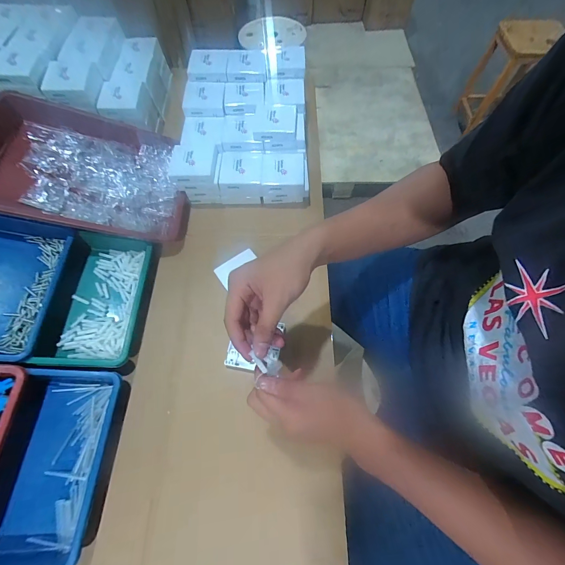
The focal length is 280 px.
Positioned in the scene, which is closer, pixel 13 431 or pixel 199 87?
pixel 13 431

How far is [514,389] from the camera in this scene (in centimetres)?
24.7

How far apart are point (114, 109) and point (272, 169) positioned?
35.7cm

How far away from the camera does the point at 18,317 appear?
448mm

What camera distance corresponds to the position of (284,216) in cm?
60.2

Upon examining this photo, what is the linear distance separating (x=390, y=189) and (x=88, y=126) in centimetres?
60.1

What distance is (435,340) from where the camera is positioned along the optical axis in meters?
0.387

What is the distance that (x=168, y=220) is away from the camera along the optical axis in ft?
1.952

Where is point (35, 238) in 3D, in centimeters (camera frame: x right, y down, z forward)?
(-43.7, -7.8, 49.9)

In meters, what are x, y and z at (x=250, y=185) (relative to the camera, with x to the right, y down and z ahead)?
(-0.064, -0.196, 0.567)

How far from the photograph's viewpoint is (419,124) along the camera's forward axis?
5.577ft

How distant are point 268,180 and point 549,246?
449 mm

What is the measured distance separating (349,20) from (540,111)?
253.2 cm

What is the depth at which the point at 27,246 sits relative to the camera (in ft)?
1.621

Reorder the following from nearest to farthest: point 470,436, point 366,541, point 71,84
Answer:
point 470,436
point 366,541
point 71,84

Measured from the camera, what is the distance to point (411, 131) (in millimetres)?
1655

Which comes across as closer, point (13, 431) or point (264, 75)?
point (13, 431)

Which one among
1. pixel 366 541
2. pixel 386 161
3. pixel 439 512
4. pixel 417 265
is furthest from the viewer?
pixel 386 161

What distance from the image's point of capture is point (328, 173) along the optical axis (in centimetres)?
145.7

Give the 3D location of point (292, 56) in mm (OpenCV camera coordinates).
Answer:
(21, -493, 618)

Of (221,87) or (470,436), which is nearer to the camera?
(470,436)

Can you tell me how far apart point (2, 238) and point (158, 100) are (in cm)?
45.4

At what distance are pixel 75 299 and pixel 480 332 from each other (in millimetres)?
606
